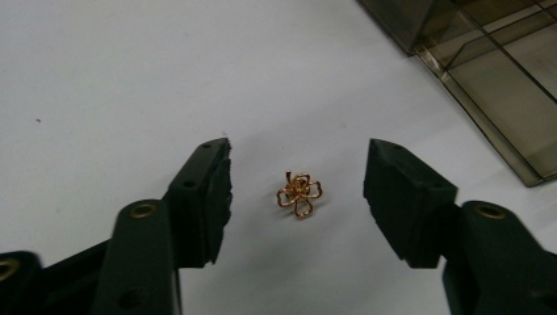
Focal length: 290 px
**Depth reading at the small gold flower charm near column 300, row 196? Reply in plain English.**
Along the camera's viewing axis, the small gold flower charm near column 300, row 196 is 12.1 cm out.

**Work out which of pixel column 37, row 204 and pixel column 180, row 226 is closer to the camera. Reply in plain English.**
Comparing how far pixel column 37, row 204 and pixel column 180, row 226 are from the camera, the nearer is pixel column 180, row 226.

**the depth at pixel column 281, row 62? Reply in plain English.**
Measured from the camera, pixel column 281, row 62 is 15.7 cm away.

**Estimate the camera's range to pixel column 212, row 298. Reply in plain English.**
Pixel column 212, row 298 has a depth from the camera of 11.2 cm.

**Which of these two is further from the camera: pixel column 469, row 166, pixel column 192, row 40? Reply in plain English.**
When pixel column 469, row 166 and pixel column 192, row 40 are compared by camera distance, the farther is pixel column 192, row 40.

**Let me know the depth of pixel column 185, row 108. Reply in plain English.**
Along the camera's viewing axis, pixel column 185, row 108 is 14.8 cm out.

